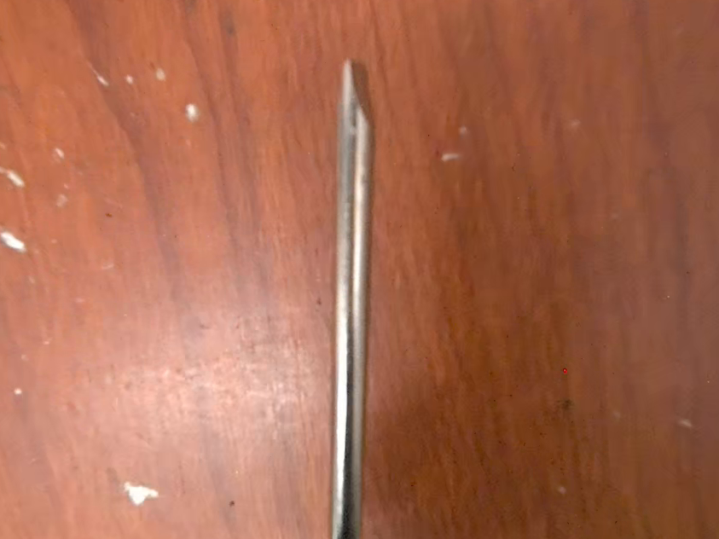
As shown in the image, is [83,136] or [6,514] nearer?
[83,136]

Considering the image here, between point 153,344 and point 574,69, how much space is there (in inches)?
3.39

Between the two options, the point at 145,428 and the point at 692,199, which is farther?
the point at 145,428

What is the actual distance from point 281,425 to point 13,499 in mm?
68

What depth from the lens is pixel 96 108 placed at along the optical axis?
10.1 centimetres

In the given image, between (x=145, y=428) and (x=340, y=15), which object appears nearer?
(x=340, y=15)

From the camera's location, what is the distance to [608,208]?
0.090m

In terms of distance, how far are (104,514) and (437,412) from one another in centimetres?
7.7

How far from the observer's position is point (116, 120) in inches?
3.96

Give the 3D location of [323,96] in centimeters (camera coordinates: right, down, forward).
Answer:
(-0.6, -2.6, 9.3)

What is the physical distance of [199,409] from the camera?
11.2 cm

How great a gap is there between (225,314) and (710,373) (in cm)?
8.3

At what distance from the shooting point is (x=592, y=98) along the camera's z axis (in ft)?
0.285

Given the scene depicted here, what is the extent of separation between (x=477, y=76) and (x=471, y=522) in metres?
0.075

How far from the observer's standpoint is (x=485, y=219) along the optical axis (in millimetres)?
94

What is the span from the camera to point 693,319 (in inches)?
3.63

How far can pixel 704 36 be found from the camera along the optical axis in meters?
0.083

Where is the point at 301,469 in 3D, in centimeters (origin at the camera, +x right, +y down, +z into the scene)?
(-1.2, 3.7, 11.1)

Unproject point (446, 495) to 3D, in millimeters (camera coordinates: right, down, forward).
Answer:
(16, 40, 107)

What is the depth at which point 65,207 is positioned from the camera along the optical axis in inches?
4.20

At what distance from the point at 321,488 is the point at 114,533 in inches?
1.96
